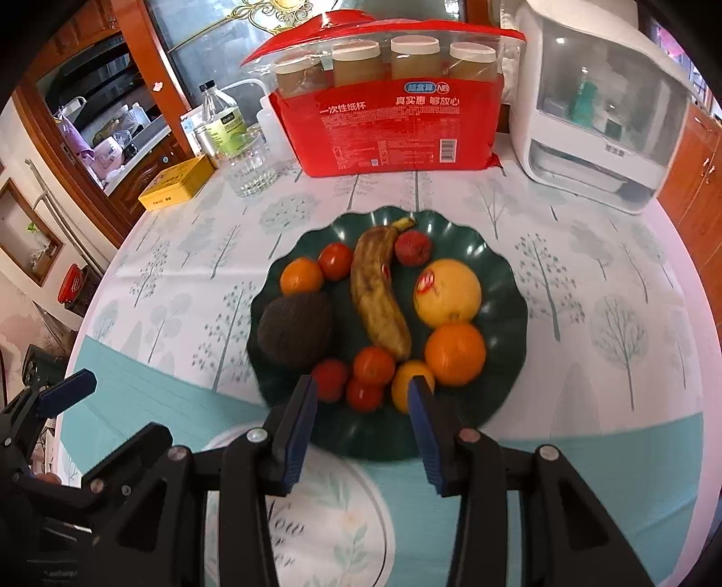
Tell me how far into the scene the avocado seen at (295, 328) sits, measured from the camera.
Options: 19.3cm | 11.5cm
19.3cm
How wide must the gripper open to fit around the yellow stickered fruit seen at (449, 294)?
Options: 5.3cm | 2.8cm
5.3cm
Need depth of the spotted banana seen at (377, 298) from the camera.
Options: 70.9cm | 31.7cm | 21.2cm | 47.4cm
21.2cm
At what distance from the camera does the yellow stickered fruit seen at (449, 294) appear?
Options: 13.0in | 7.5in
7.5in
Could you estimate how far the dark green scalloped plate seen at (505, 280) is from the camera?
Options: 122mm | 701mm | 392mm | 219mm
219mm
